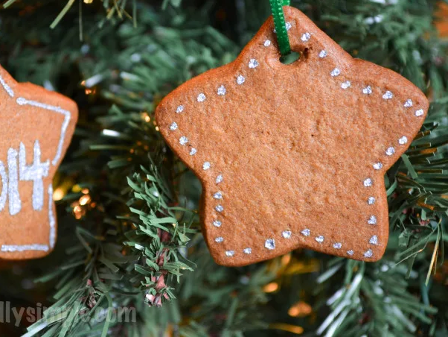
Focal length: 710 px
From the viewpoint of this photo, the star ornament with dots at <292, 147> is 197 millimetres away.
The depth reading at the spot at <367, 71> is 194 millimetres.
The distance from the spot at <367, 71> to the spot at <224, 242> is 62 millimetres.
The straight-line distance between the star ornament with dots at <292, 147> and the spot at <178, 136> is 32 millimetres.
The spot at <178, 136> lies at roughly 197 millimetres from the camera.
